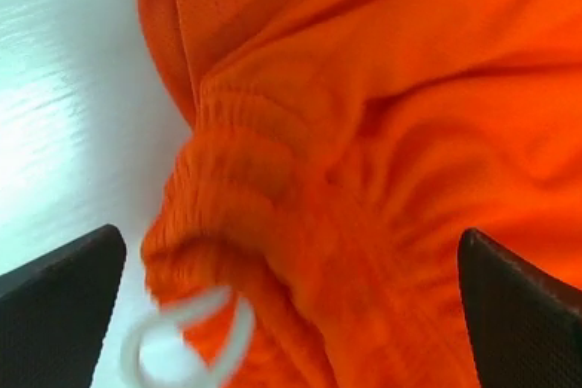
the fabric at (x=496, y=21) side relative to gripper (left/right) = right
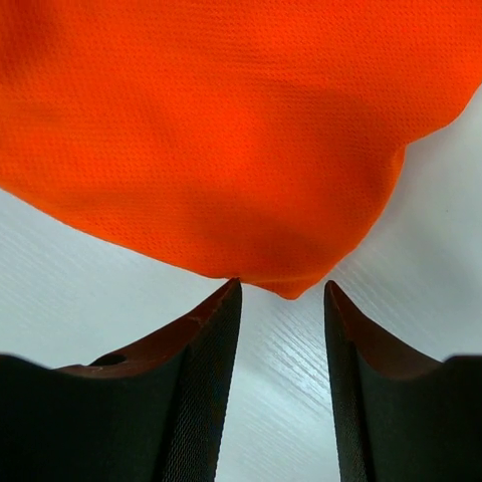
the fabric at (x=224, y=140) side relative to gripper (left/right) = left
